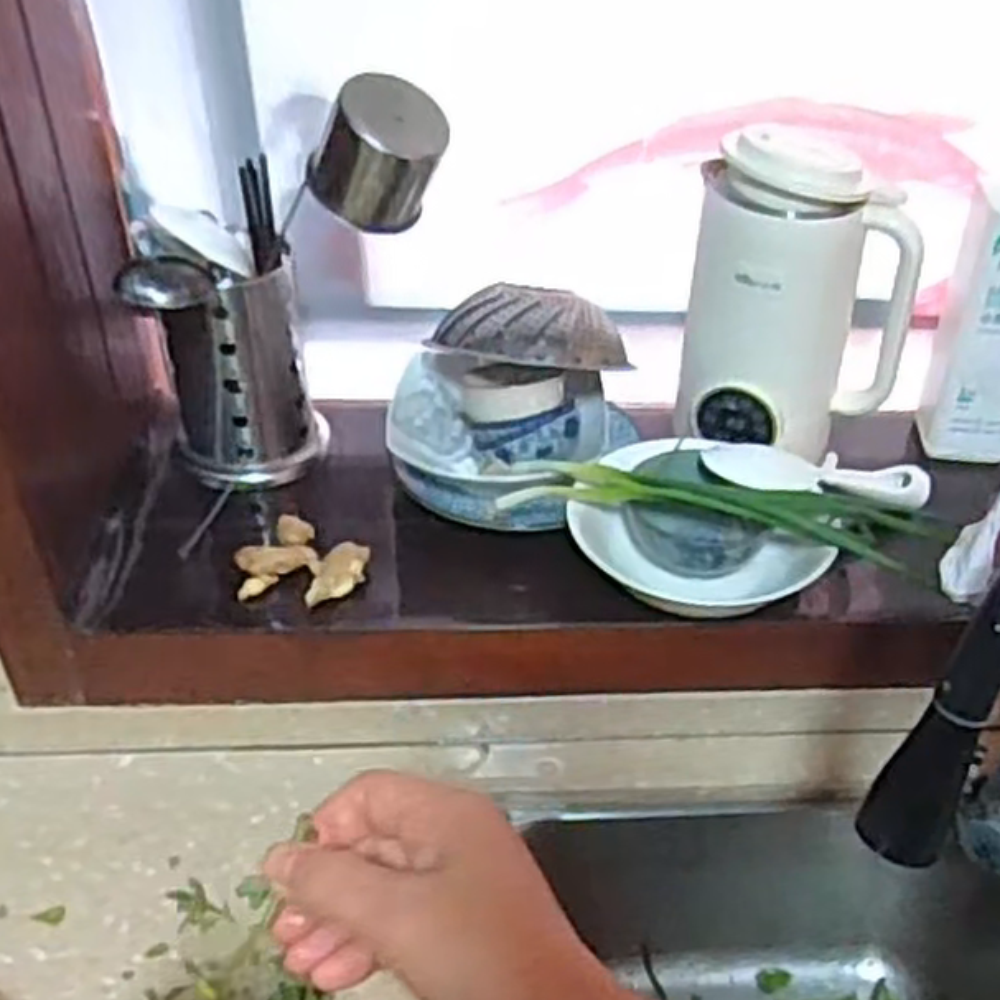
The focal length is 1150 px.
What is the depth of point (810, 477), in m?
0.880
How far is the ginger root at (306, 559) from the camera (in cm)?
82.6
